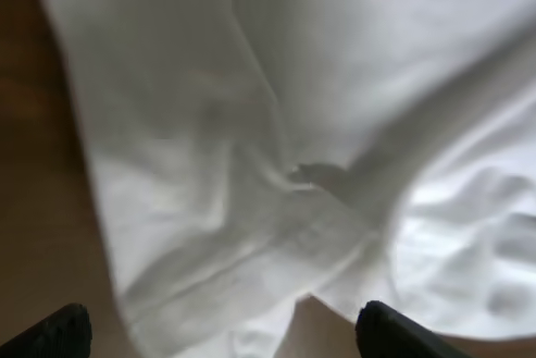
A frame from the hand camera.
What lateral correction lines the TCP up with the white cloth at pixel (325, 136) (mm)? right by 42 mm
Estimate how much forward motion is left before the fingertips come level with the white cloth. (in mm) 73 mm
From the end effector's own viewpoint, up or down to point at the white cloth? up
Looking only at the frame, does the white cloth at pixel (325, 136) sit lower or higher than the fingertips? higher
